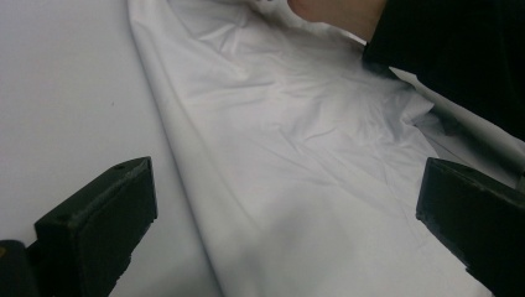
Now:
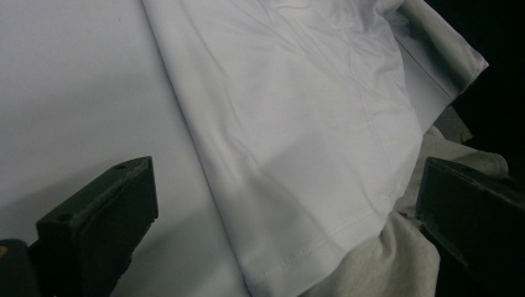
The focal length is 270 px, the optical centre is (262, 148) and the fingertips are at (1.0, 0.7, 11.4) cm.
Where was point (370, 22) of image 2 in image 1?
[400, 132]
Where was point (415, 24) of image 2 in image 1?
[447, 120]
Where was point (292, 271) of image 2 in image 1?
out of view
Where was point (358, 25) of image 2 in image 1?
[387, 135]
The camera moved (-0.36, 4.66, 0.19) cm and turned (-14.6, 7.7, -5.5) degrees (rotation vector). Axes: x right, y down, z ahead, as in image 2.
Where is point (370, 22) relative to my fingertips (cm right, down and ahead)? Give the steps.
Same point in image 1: (400, 132)
Lens distortion: small
Corrected for the turn = (400, 132) rotated by (14.6, -7.7, 5.5) degrees = (366, 75)
Parallax in y = 75 - 22 = 53 px
Pixels from centre = 75 - 148 = -73 px
Depth = (focal length * move down - pixels from centre * move ahead) / parallax = (270 * 4.66 - (-73) * 0.19) / 53 = (1258.2 - (-13.87)) / 53 = 1272.07 / 53 = 24.0 cm
Right of the camera = (x - centre x) * depth / focal length = (370 - 262) * 24.0 / 270 = 9.6 cm
Down from the camera = (y - centre y) * depth / focal length = (22 - 148) * 24.0 / 270 = -11.2 cm
From the fingertips = (right, down, depth) - fingertips = (9.6, -11.2, 24.0) - (1.0, 0.7, 11.4) = (8.6, -11.9, 12.6) cm
Would the fingertips close on that exact spot? no
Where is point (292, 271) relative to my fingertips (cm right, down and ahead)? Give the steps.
Same point in image 1: out of view, so can't triangulate
Depth by eye: about 13.2 cm
Right of the camera = (x - centre x) * depth / focal length = (292 - 262) * 13.2 / 270 = 1.5 cm
Down from the camera = (y - centre y) * depth / focal length = (271 - 148) * 13.2 / 270 = 6.0 cm
From the fingertips = (right, down, depth) - fingertips = (1.5, 6.0, 13.2) - (1.0, 0.7, 11.4) = (0.5, 5.3, 1.8) cm
Would the fingertips close on that exact spot? no
